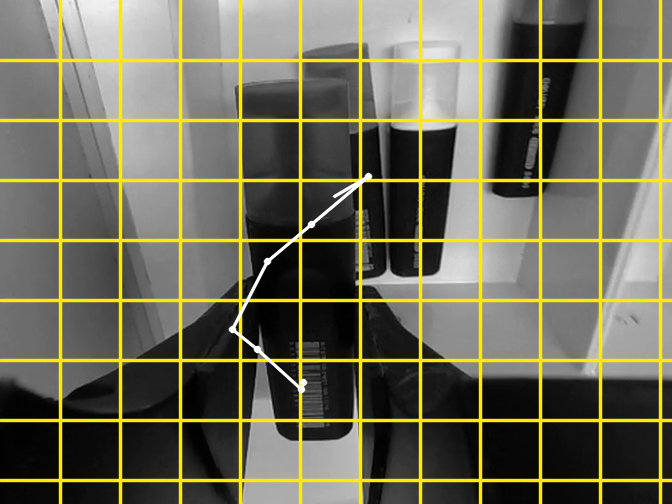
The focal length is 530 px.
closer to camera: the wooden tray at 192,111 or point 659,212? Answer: wooden tray at 192,111
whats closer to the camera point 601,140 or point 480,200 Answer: point 601,140
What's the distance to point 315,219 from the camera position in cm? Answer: 12.5
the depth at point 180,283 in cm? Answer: 26.4
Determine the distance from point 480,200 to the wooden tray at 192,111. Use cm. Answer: 14.2
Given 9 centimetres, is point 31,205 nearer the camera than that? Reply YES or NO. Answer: NO
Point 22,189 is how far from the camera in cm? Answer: 20.0
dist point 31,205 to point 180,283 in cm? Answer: 8.0
